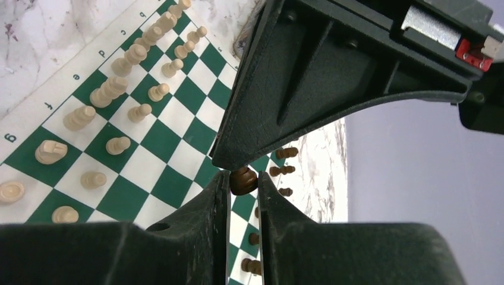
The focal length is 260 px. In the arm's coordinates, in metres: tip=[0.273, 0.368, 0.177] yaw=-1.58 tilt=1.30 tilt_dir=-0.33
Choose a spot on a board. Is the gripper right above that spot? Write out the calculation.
Board: at (160, 173)
Where the gripper would land: (129, 194)
Gap right in the image ≈ 0.029 m
Gap up in the image ≈ 0.024 m
Image right, in the arm's axes = (cos(yaw), sin(yaw)) = (cos(-1.58), sin(-1.58)) = (-0.009, -1.000)
Image up, in the arm's axes = (-sin(yaw), cos(yaw)) = (1.000, -0.009)
Move = gap right · image right + gap up · image up = 0.029 · (-0.009, -1.000) + 0.024 · (1.000, -0.009) = (0.024, -0.029) m
Goal = tip + move = (0.273, 0.368) + (0.024, -0.029) = (0.297, 0.339) m
Distance to move = √(0.024² + (-0.029)²) = 0.038 m
Lined up (within 0.02 m)? 0.038 ≥ 0.02, so no
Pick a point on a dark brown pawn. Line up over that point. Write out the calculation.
Dark brown pawn: at (287, 152)
Where the gripper would land: (129, 194)
Gap right in the image ≈ 0.235 m
Gap up in the image ≈ 0.080 m
Image right, in the arm's axes = (cos(yaw), sin(yaw)) = (cos(-1.58), sin(-1.58)) = (-0.009, -1.000)
Image up, in the arm's axes = (-sin(yaw), cos(yaw)) = (1.000, -0.009)
Move = gap right · image right + gap up · image up = 0.235 · (-0.009, -1.000) + 0.080 · (1.000, -0.009) = (0.078, -0.236) m
Goal = tip + move = (0.273, 0.368) + (0.078, -0.236) = (0.351, 0.132) m
Distance to move = √(0.078² + (-0.236)²) = 0.249 m
Already lined up (within 0.02 m)? 0.249 ≥ 0.02, so no
